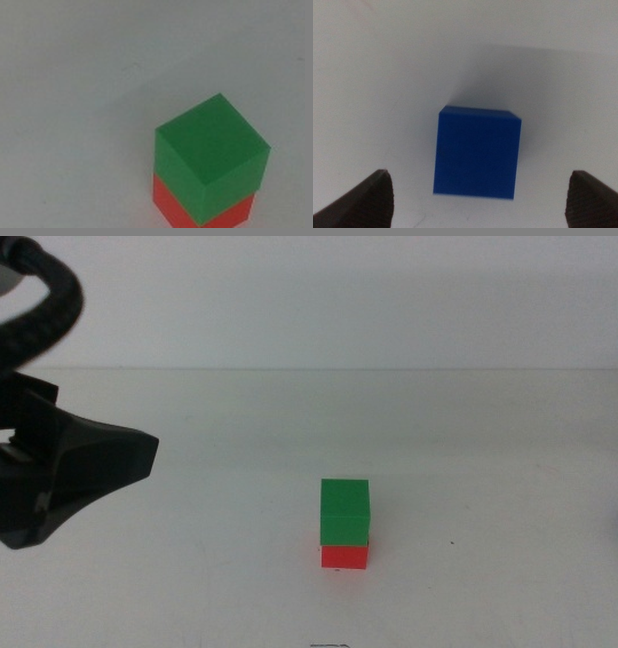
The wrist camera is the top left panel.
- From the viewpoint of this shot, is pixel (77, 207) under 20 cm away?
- no
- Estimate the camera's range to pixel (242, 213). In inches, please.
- I'd estimate 18.4 in.
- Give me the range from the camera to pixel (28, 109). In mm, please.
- Estimated at 550 mm.
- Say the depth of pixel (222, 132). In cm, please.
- Somewhere near 41.0 cm.
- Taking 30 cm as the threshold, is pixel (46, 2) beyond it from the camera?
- yes
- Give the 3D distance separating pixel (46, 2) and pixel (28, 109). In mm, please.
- I get 116 mm.
